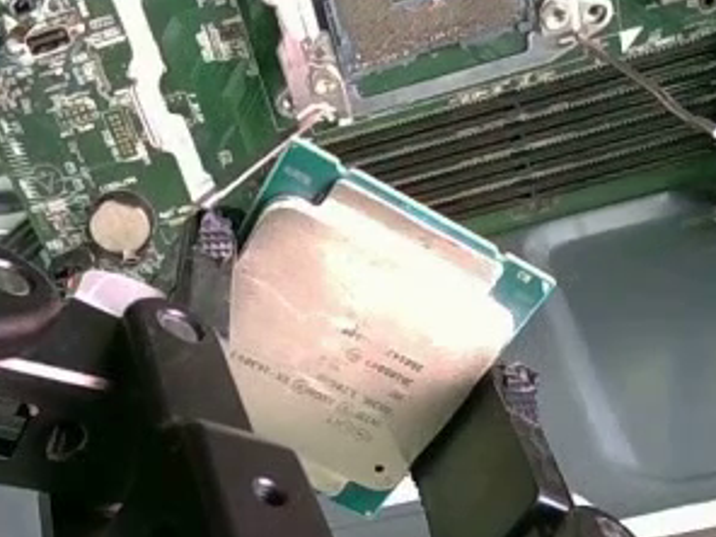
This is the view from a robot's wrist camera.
**Question:** From the camera, how far is the point at (x=322, y=105)? Use cm.
**Answer:** 30.4 cm.

**Question:** distance from the point at (x=322, y=105) to the point at (x=601, y=192)? Use cm.
**Answer:** Straight line: 9.6 cm.

**Question:** How far back from the lens is the point at (x=182, y=472)? Use cm.
**Answer:** The camera is 8.8 cm from the point at (x=182, y=472).

**Question:** What's the 3D distance the point at (x=182, y=472) to the point at (x=308, y=351)? Use cm.
**Answer:** Estimated: 6.0 cm.

**Question:** I want to know how far the point at (x=663, y=49) is from the camera. Use cm.
**Answer:** The point at (x=663, y=49) sits about 30.3 cm away.

**Question:** Which is nearest the camera out of the point at (x=308, y=351) and the point at (x=593, y=32)?
**Answer:** That would be the point at (x=308, y=351).

**Question:** Depth reading at the point at (x=659, y=240)? Use cm.
**Answer:** About 31.2 cm from the camera.

**Question:** The point at (x=601, y=192) is how far from the camera? Use cm.
**Answer:** The point at (x=601, y=192) sits about 32.5 cm away.

